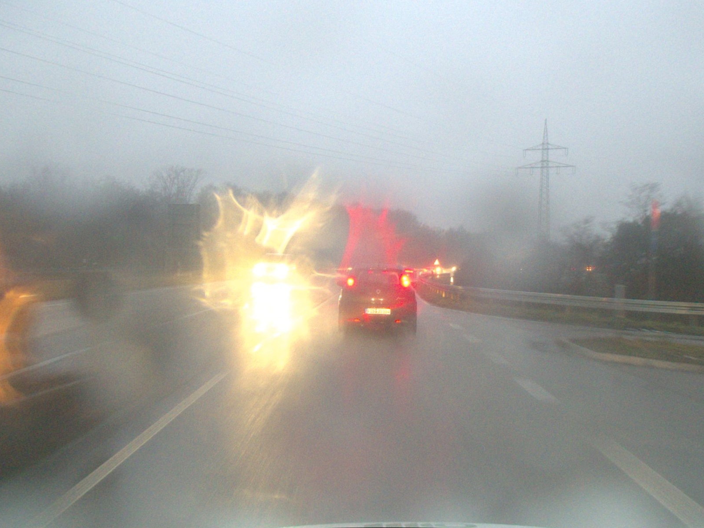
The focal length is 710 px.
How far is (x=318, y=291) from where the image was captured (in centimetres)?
1361

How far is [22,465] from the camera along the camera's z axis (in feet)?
16.3

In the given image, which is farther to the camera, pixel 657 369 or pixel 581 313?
pixel 581 313

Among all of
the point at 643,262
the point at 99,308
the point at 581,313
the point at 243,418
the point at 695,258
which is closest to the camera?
the point at 243,418

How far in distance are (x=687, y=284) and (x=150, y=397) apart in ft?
66.0

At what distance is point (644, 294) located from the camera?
23137 mm

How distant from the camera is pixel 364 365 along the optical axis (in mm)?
13587

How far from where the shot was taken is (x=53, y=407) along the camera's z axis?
260 inches

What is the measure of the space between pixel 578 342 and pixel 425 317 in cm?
293

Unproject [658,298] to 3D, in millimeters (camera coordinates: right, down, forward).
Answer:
(8425, 895, 19234)

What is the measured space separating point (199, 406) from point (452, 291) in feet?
72.8

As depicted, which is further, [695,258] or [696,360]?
[695,258]

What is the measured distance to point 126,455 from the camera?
5699mm

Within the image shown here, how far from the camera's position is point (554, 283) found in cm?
2746

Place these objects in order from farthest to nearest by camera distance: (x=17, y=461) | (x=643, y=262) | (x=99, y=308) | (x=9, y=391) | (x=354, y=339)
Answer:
1. (x=643, y=262)
2. (x=354, y=339)
3. (x=99, y=308)
4. (x=9, y=391)
5. (x=17, y=461)

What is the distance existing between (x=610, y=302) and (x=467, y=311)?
21.8ft

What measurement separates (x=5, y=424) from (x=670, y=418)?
6245mm

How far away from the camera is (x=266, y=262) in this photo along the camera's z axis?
47.4 m

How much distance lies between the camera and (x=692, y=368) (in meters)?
11.1

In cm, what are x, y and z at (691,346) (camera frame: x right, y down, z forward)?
(590, 136, 1213)

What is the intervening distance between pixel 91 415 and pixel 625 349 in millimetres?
9116

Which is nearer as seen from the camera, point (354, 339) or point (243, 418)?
point (243, 418)

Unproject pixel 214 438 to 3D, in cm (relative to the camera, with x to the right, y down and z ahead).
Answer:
(-121, 147, 632)
